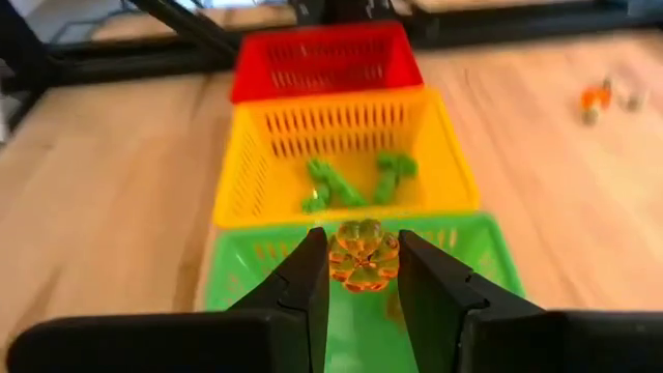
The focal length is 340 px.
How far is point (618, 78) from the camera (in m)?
0.344
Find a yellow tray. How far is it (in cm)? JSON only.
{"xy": [335, 128], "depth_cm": 27.1}
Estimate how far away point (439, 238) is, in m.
0.195
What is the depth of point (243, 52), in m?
0.305
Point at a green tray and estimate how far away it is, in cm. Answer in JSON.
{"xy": [369, 347], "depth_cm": 19.4}
